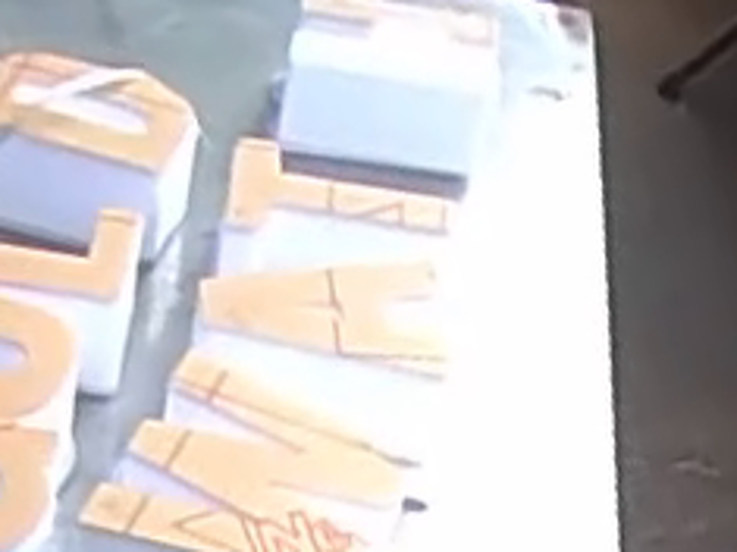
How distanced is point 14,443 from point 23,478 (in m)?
0.014

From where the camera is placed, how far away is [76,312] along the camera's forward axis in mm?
630

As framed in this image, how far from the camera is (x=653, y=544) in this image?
1.700 m

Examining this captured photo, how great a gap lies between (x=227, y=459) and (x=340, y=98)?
8.40 inches

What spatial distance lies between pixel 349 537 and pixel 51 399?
106 mm

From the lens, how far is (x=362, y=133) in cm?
76.9

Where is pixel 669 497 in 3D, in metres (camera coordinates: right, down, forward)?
(0.269, 0.199, 1.741)

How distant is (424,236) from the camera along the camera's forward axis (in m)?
0.691

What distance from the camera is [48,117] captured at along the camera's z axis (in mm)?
704

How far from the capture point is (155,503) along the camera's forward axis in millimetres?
567

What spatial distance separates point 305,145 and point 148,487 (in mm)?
236

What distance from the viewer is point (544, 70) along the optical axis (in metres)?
0.846

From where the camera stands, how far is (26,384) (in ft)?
1.958

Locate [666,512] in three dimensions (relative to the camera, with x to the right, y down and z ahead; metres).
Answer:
(0.264, 0.211, 1.729)

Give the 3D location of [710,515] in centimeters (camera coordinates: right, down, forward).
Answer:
(30.4, 21.5, 173.9)

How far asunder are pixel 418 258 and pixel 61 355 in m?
0.140

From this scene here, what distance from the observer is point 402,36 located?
777 millimetres

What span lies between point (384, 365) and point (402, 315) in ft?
0.106
